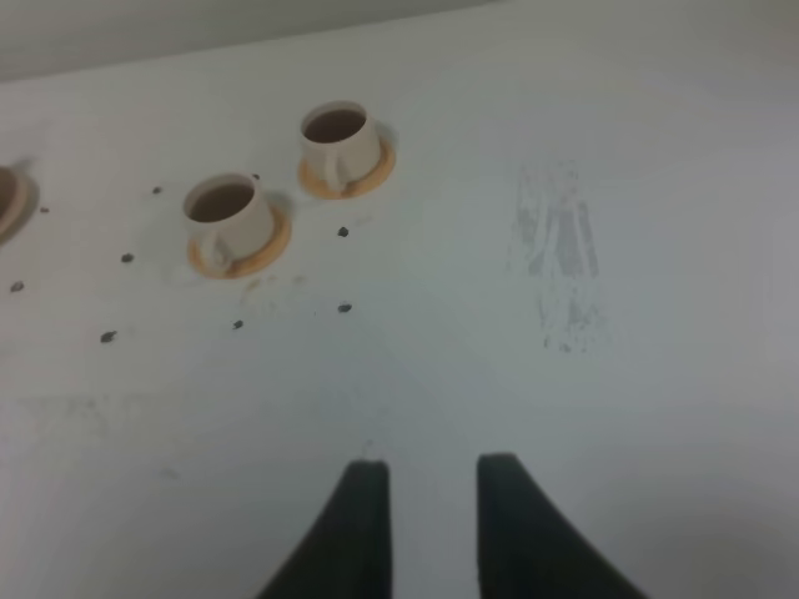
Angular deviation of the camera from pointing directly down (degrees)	42
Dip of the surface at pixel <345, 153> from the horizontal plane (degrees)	88
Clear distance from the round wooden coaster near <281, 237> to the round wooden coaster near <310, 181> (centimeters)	2.8
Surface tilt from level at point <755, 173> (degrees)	0
